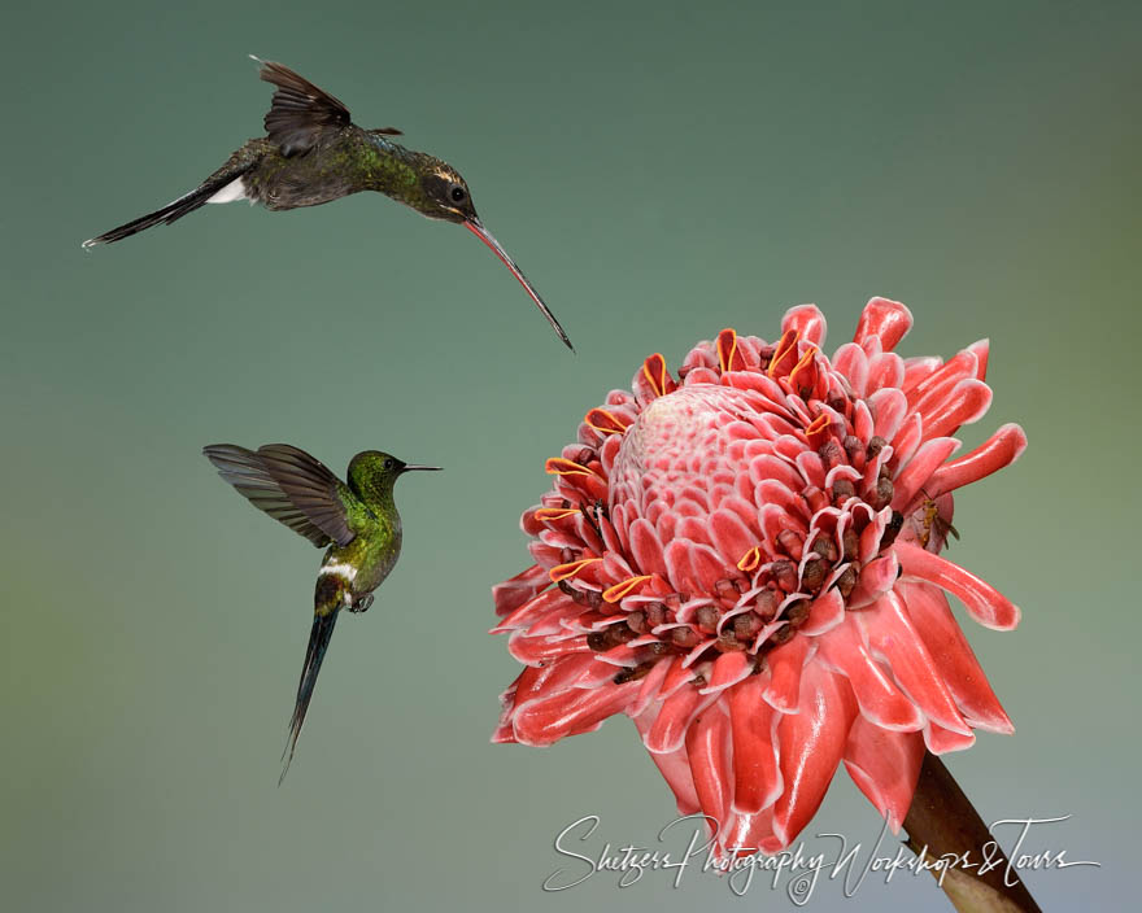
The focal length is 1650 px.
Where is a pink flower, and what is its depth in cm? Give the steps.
Location: (766, 575)
Edge pixels: (649, 750), (910, 314)
Size in the image = √((910 - 649)² + (750 - 314)²) = 508 px
Actual size ≈ 11.6 cm
Depth = focal length × actual size / size in the image = 1650 × 11.6 / 508 = 37.7 cm
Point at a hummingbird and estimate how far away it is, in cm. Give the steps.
Location: (328, 171)
Edge pixels: (87, 241), (554, 315)
Size in the image = √((554 - 87)² + (315 - 241)²) = 473 px
Actual size ≈ 14.1 cm
Depth = focal length × actual size / size in the image = 1650 × 14.1 / 473 = 49.2 cm
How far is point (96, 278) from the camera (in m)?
0.58
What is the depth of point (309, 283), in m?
0.58
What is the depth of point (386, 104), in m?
0.59
